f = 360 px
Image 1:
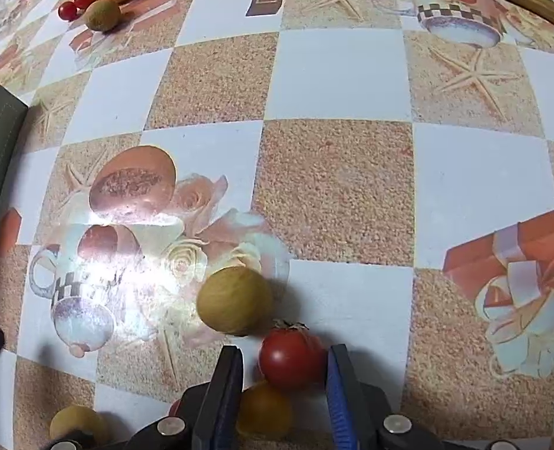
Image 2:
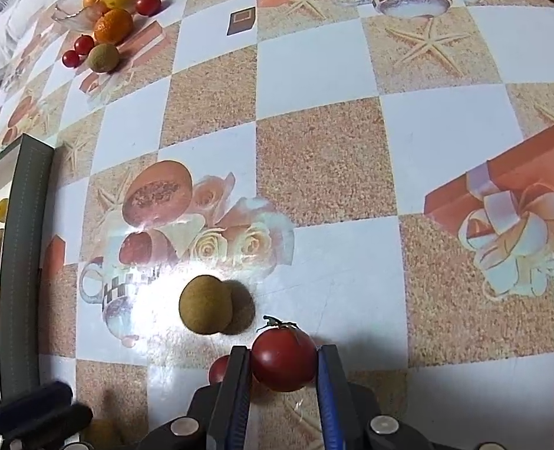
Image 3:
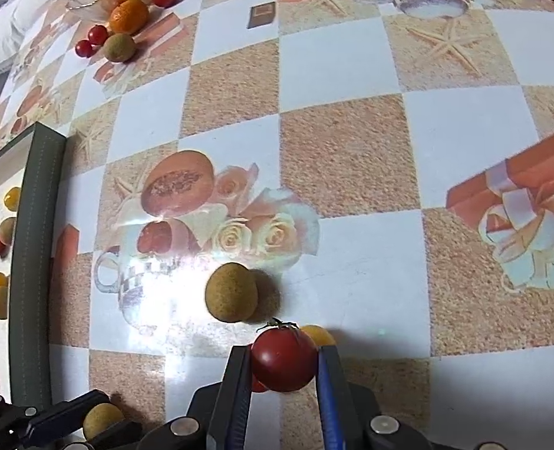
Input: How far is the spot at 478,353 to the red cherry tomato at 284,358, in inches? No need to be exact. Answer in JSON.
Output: {"answer_in": 3}
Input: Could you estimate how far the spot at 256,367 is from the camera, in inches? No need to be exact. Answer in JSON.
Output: {"answer_in": 4}
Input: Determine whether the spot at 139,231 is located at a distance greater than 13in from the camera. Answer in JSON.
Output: {"answer": false}
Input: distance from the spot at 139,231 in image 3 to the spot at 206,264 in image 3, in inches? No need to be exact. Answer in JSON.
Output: {"answer_in": 2}
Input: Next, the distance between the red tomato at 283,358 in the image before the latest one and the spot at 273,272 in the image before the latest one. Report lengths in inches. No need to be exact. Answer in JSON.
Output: {"answer_in": 2}
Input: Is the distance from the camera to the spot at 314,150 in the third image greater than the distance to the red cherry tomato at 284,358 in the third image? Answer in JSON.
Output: {"answer": true}
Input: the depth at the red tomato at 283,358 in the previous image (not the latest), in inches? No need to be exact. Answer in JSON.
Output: {"answer_in": 4}
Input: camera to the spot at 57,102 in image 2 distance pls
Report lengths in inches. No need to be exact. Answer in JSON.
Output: {"answer_in": 12}
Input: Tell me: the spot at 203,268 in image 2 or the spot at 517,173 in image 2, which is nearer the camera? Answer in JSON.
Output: {"answer": "spot at 517,173 in image 2"}
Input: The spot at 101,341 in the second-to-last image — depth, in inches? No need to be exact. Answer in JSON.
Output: {"answer_in": 8}
